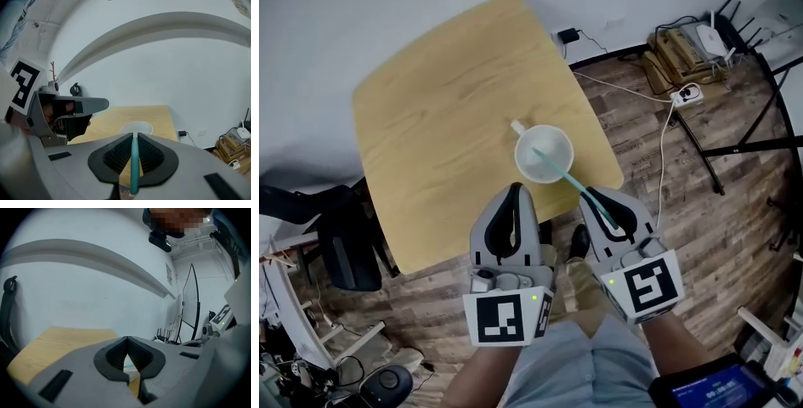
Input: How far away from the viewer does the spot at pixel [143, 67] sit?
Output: 60.0cm
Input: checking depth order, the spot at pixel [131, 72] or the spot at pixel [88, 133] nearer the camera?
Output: The spot at pixel [88, 133]
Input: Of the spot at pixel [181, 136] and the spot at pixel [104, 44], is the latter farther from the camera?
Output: Yes
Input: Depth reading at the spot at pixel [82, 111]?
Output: 11.2cm
